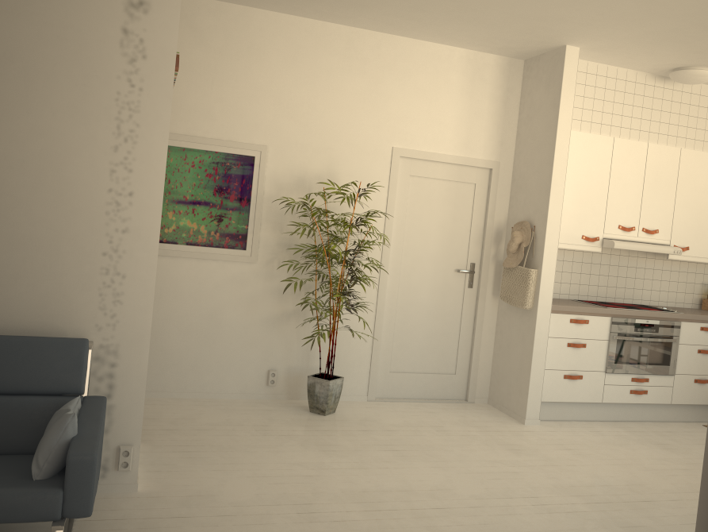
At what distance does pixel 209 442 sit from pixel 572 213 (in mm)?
3339

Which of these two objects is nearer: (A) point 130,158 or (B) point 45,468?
(B) point 45,468

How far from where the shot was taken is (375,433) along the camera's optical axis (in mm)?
4791

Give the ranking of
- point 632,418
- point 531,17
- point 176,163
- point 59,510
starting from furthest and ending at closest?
point 632,418 > point 176,163 > point 531,17 > point 59,510

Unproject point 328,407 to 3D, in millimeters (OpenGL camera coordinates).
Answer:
(-182, -1021, -5111)

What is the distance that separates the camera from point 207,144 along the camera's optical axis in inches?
201

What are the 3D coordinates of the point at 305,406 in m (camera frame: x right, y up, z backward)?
(-0.36, -1.05, -5.33)

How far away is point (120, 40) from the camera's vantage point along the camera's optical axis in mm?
3268

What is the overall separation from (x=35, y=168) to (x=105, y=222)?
381 millimetres

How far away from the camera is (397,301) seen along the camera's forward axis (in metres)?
5.70

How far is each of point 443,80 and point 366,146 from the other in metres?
0.85

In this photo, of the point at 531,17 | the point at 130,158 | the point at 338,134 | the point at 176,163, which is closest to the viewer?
the point at 130,158

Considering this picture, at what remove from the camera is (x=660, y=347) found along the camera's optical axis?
575cm

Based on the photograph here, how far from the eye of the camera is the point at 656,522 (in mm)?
3702

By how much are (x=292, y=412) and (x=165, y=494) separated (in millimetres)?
1716

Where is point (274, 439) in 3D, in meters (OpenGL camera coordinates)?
(-0.50, -1.09, -4.47)

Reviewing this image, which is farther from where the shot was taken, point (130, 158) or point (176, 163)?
point (176, 163)

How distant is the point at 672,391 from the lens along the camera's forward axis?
5.84 meters

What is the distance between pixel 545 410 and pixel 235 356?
8.07 feet

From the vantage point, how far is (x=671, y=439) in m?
5.37

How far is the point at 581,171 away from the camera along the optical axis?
5.66 meters

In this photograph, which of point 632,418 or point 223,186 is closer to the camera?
point 223,186

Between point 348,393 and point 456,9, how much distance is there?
2.98 metres
